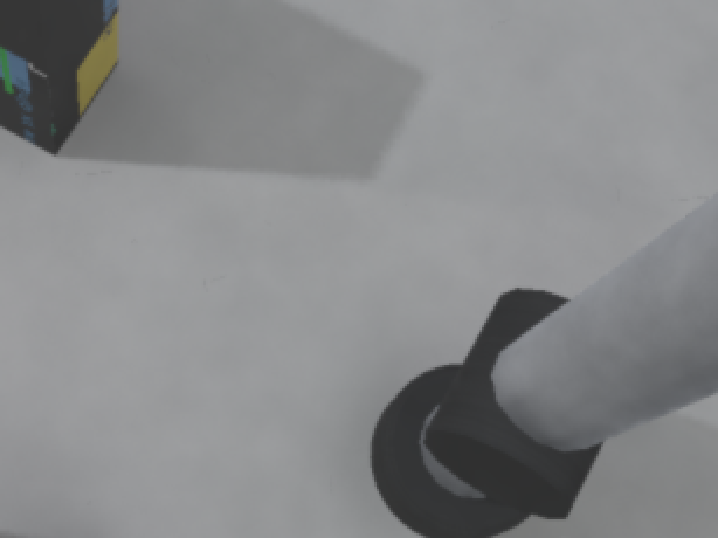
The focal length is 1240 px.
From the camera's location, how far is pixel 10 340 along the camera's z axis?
0.56 meters

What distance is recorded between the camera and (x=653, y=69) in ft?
2.20

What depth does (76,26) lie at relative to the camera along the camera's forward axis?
517 mm

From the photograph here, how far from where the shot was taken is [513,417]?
43.4 cm

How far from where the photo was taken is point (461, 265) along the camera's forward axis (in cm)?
61.3
